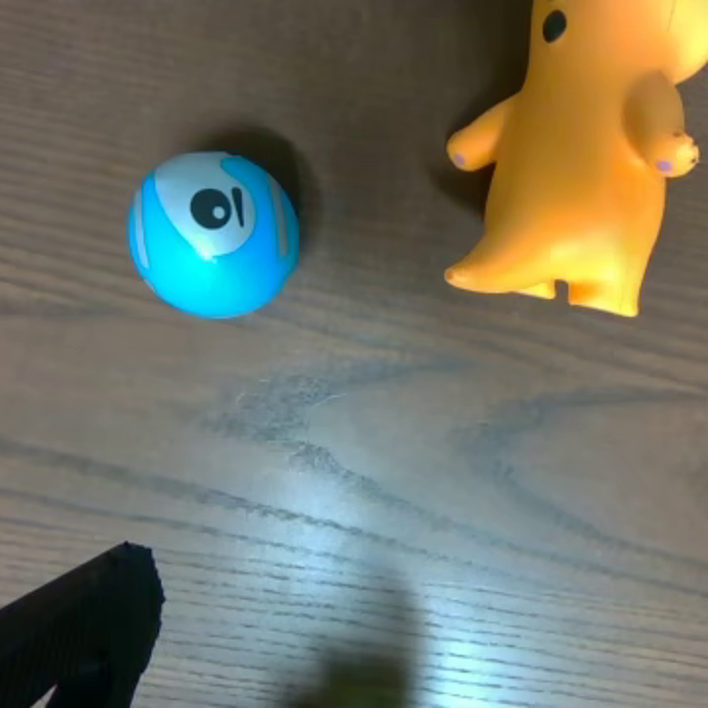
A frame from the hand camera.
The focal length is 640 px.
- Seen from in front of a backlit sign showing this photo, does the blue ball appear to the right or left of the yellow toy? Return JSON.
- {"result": "left"}
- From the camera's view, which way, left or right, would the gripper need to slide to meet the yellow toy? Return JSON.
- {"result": "right"}
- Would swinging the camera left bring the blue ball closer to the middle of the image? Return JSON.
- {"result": "yes"}
